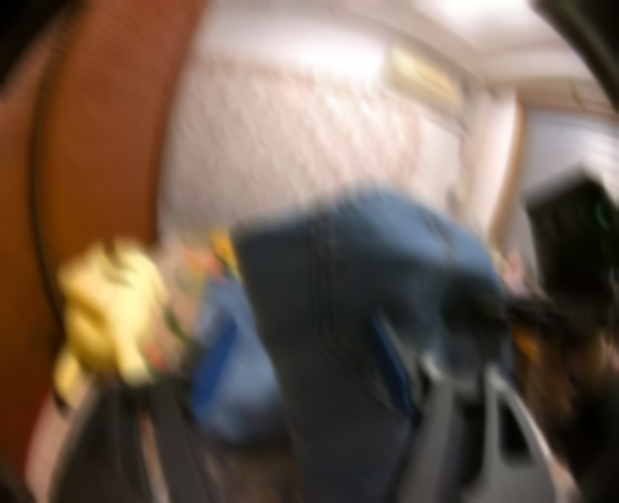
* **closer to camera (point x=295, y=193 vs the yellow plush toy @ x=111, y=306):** the yellow plush toy @ x=111, y=306
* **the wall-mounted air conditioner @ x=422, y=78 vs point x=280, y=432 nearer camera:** point x=280, y=432
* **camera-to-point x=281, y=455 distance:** 0.7 feet
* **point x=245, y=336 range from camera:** 1.1 feet
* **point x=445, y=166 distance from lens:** 6.8 feet
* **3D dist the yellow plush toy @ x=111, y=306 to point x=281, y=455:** 1.4 feet
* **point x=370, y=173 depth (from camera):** 6.6 feet
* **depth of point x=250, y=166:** 6.1 feet
